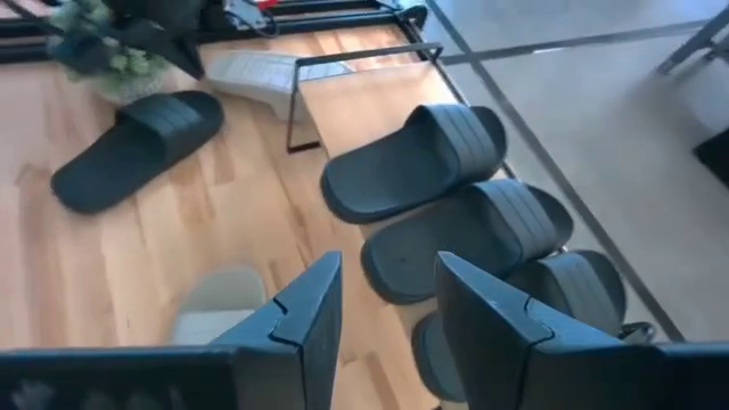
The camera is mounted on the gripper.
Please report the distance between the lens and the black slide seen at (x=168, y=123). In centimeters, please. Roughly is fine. 48
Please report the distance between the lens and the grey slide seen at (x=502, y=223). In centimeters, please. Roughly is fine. 35
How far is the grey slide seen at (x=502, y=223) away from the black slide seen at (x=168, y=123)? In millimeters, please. 423
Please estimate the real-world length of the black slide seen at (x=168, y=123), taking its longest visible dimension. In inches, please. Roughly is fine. 9
